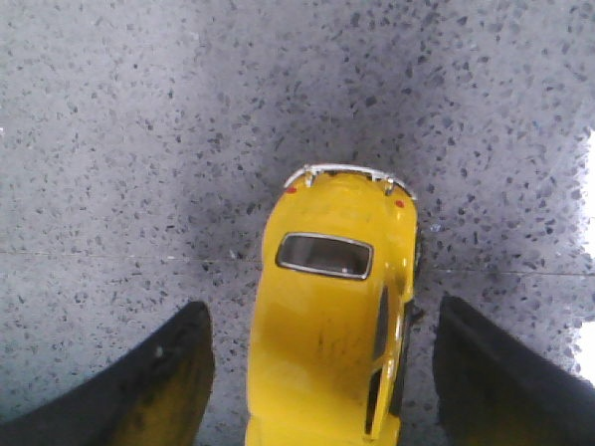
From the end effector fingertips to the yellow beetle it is 1.0 cm.
